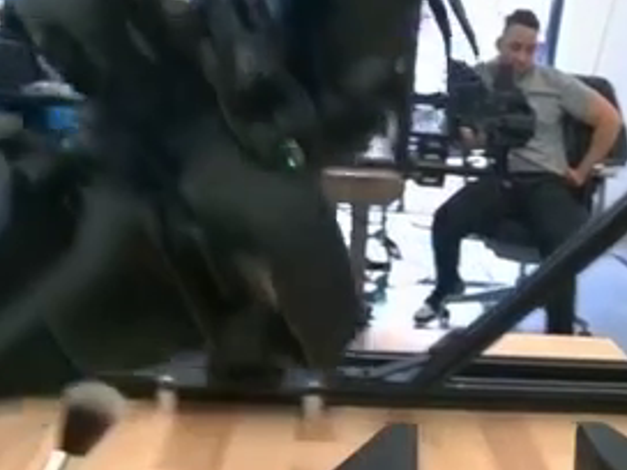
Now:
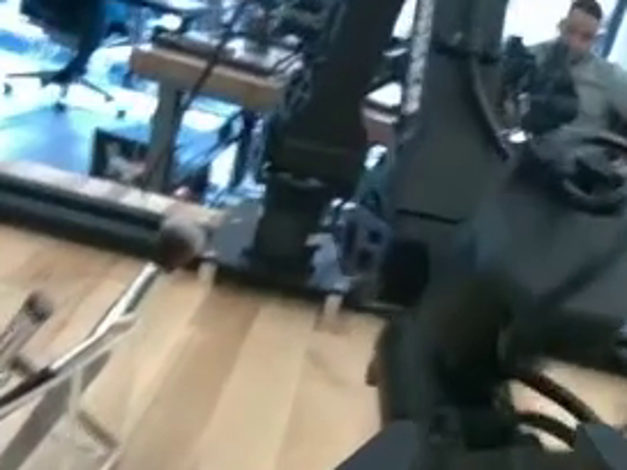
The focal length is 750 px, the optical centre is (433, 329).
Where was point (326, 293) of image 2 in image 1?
[301, 395]
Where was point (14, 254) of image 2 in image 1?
out of view
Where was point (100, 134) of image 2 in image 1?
hidden
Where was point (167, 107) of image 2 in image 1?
hidden
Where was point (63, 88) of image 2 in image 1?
hidden
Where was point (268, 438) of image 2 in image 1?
out of view
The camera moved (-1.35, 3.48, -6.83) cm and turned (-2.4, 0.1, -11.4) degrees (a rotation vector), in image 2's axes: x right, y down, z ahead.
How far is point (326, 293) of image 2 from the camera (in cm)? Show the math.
Match in image 1: (301, 395)
Lens distortion: small
With the camera's turn undone = (301, 395) rotated by (2.4, -0.1, 11.4) degrees = (293, 336)
Shift in y = 336 - 293 = 43 px
Pixels from centre = 336 - 329 = 7 px
Depth = (focal length * move down - pixels from centre * move ahead) / shift = (750 * 3.48 - 7 * (-6.83)) / 43 = (2610 - (-47.81)) / 43 = 2657.81 / 43 = 61.8 cm
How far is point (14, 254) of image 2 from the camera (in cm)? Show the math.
Match in image 1: out of view, so can't triangulate
Depth by eye ≈ 57.0 cm
